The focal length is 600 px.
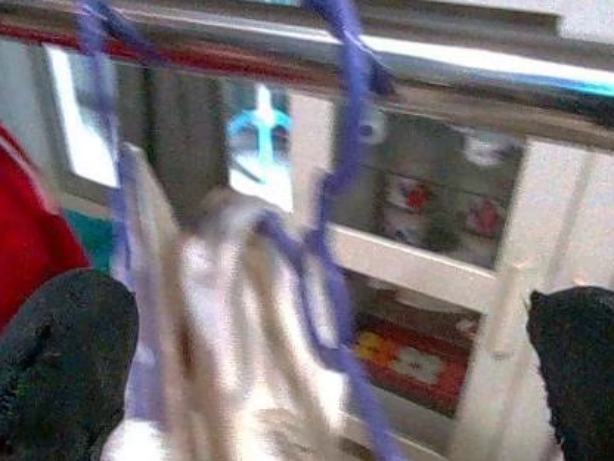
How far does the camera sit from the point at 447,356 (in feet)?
3.444

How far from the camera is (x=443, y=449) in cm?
101.4

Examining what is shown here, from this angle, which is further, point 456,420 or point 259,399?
point 456,420

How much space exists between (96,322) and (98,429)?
0.050 feet

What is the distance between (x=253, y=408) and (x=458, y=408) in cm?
77.4

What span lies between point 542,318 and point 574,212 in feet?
2.133

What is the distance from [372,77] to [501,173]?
67.6 cm

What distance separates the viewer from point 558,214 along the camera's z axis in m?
0.703

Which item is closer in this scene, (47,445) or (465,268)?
(47,445)

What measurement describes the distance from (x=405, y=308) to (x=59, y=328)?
1009 mm

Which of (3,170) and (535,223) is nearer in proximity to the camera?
(3,170)

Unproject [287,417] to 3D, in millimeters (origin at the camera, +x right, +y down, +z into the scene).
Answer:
(-8, 74, 233)

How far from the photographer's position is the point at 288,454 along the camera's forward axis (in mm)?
213

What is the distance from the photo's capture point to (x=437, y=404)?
3.315ft

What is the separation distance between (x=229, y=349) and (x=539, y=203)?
0.562 m

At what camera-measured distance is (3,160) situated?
0.400 metres

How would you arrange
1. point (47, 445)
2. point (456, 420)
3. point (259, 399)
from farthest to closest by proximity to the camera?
point (456, 420)
point (259, 399)
point (47, 445)

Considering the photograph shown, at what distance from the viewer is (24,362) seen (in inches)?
2.79

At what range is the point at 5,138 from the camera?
40.8cm

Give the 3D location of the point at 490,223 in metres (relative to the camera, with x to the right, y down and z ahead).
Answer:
(0.248, -0.008, 0.816)

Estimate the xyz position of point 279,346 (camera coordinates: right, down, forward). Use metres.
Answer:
(-0.012, 0.050, 0.256)

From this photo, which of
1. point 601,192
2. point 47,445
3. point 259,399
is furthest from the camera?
point 601,192

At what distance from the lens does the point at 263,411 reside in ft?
0.749
